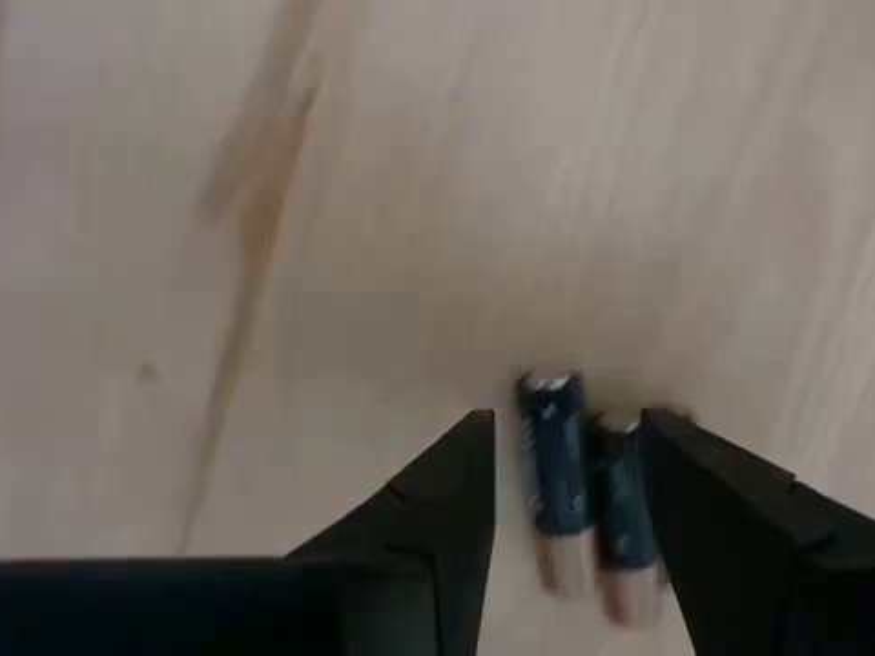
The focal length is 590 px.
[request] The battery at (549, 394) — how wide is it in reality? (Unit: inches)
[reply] 0.5
